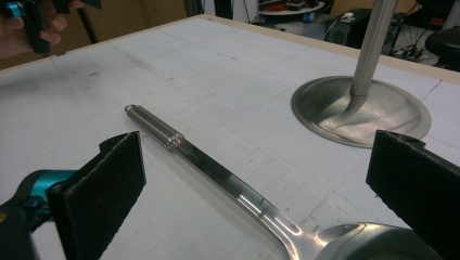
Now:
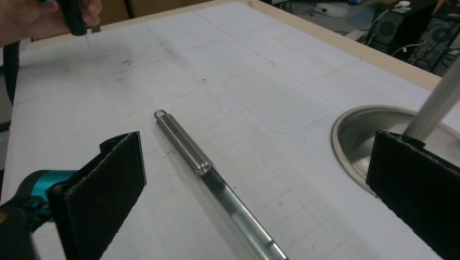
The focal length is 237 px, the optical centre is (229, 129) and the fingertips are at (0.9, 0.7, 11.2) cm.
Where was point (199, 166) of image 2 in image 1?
[170, 138]
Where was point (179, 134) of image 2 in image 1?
[149, 119]
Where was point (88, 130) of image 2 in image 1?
[58, 131]
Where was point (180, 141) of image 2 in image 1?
[150, 123]
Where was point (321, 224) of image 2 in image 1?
[290, 170]
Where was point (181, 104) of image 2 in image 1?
[151, 99]
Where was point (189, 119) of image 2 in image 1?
[159, 109]
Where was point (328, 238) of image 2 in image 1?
[297, 179]
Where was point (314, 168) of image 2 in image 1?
[279, 129]
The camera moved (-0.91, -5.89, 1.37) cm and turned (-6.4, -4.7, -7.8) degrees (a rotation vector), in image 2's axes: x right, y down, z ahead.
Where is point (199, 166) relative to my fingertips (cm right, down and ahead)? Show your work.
Match in image 1: (170, 138)
Lens distortion: small
Corrected for the turn = (170, 138) rotated by (6.4, 4.7, 7.8) degrees = (191, 105)
Shift in y = 105 - 166 = -61 px
Pixels from centre = 105 - 129 = -24 px
Depth = (focal length × move down - pixels from centre × move ahead) / shift = (237 × (-5.89) - (-24) × 1.37) / (-61) = (-1395.93 - (-32.88)) / (-61) = -1363.05 / (-61) = 22.3 cm
Right of the camera = (x - centre x) × depth / focal length = (199 - 229) × 22.3 / 237 = -2.8 cm
Down from the camera = (y - centre y) × depth / focal length = (166 - 129) × 22.3 / 237 = 3.5 cm
From the fingertips = (right, down, depth) - fingertips = (-2.8, 3.5, 22.3) - (0.9, 0.7, 11.2) = (-3.7, 2.8, 11.1) cm
Is that point where the fingertips would close? no
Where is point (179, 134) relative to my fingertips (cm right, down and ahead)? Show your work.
Match in image 1: (149, 119)
Lens distortion: small
Corrected for the turn = (149, 119) rotated by (6.4, 4.7, 7.8) degrees = (173, 83)
Shift in y = 83 - 134 = -51 px
Pixels from centre = 83 - 129 = -46 px
Depth = (focal length × move down - pixels from centre × move ahead) / shift = (237 × (-5.89) - (-46) × 1.37) / (-51) = (-1395.93 - (-63.02)) / (-51) = -1332.91 / (-51) = 26.1 cm
Right of the camera = (x - centre x) × depth / focal length = (179 - 229) × 26.1 / 237 = -5.5 cm
Down from the camera = (y - centre y) × depth / focal length = (134 - 129) × 26.1 / 237 = 0.6 cm
From the fingertips = (right, down, depth) - fingertips = (-5.5, 0.6, 26.1) - (0.9, 0.7, 11.2) = (-6.4, -0.1, 14.9) cm
Is that point where the fingertips would close? no
